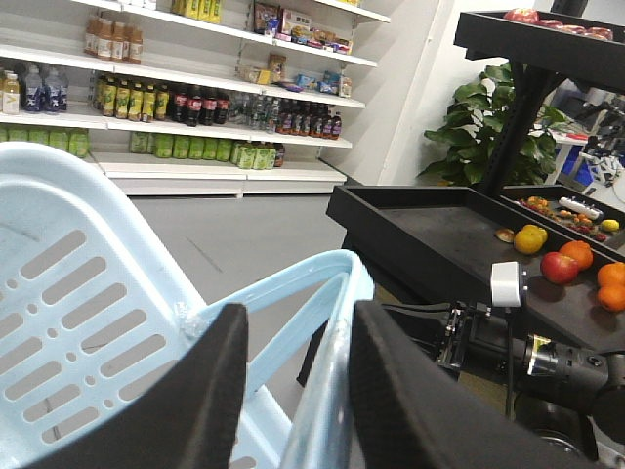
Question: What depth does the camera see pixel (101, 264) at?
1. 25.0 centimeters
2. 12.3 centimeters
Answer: 1

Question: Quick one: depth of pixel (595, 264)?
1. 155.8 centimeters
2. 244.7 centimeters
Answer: 1

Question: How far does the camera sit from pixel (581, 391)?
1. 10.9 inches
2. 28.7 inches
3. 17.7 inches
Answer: 3

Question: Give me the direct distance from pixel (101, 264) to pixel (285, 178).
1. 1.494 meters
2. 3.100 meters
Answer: 2

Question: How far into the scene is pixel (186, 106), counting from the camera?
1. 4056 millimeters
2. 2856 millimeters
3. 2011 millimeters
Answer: 2

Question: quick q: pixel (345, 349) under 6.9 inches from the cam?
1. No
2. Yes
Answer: 2

